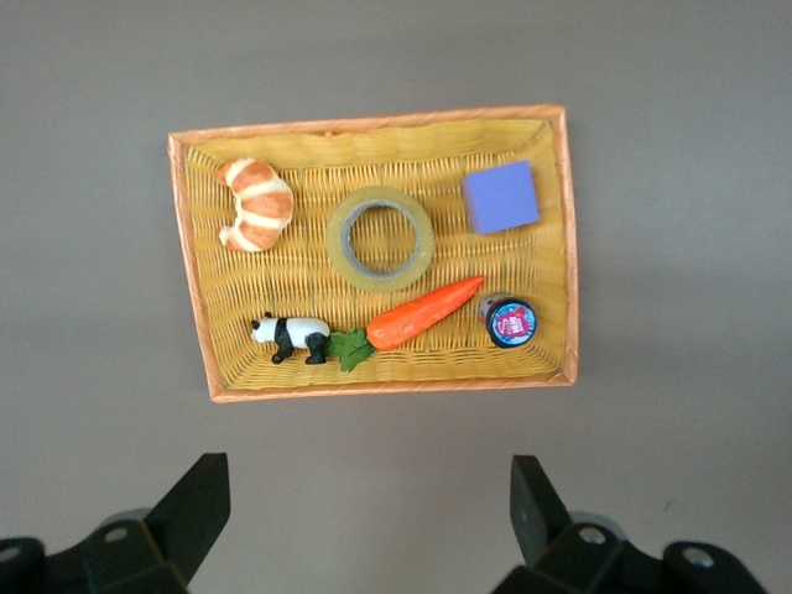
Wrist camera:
Query: Is the croissant-like bread inside 0.9 m of the manipulator's finger tips? Write 1 for yes and 0 for no.
Result: 1
Query: Quick sanity check: is the tape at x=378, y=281 closer than 0.5 m to the end effector tips? Write 1 for yes and 0 for no.
Result: 1
Query: would 0.8 m of forward travel leave the gripper short of the basket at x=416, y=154
Write 1 for yes and 0 for no.
Result: 0
Query: For the basket, what's the left/right correction for the gripper, in metres?
Result: Right: 0.027 m
Query: Teleop question: on the wrist feed, do I drive up or down to aim at the basket?
Result: Up
